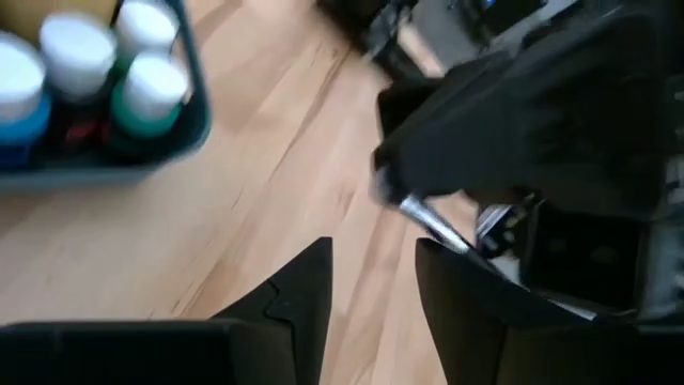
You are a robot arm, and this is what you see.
The point at x=531, y=67 and the point at x=383, y=214: which is further from the camera?
the point at x=383, y=214
What is the distance between the camera and the point at x=330, y=213?
approximately 0.365m
How much distance separates the camera from the point at x=333, y=68?
approximately 0.450m
Determine whether the point at x=295, y=50 is positioned at a distance of less than 0.91m from the camera. Write 1 for yes and 0 for no.
1
Which is closer to where the photo was taken from, the point at x=186, y=257 or the point at x=245, y=303?
the point at x=245, y=303
